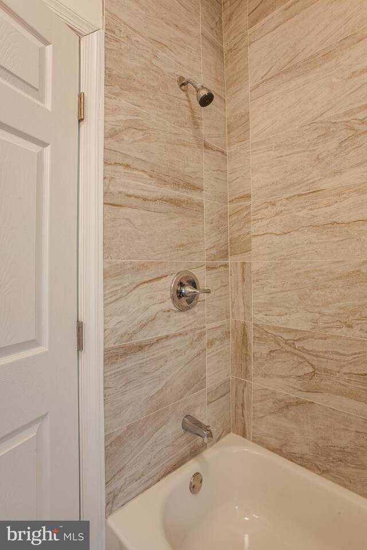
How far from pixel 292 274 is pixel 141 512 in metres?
1.09

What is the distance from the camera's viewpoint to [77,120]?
0.89 meters

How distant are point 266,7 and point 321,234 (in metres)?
1.14

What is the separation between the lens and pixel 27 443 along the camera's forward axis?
75 centimetres

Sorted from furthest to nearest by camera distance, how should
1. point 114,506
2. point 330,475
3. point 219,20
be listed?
point 219,20 → point 330,475 → point 114,506

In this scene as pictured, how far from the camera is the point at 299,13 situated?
119 cm

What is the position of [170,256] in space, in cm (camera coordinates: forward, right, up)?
(114, -5, 8)

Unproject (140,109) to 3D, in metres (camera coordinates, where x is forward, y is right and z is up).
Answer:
(1.04, -0.17, 0.64)

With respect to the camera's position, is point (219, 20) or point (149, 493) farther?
point (219, 20)

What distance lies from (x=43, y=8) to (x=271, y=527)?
208 cm

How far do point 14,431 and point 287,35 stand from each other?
1.84 meters

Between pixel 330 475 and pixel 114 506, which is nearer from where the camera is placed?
pixel 114 506

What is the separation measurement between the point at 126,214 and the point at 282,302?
80cm

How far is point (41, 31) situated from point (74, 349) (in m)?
0.96

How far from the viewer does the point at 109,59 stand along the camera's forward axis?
947mm

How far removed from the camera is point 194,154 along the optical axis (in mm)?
1264

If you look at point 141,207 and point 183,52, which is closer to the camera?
point 141,207

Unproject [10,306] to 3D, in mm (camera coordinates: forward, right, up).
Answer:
(726, -466, -84)

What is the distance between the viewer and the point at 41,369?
2.56 ft

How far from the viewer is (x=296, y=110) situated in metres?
1.20

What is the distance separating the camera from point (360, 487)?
1055 mm

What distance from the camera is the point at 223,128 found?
4.75 feet

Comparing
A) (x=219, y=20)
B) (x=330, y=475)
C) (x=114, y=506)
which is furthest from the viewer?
(x=219, y=20)
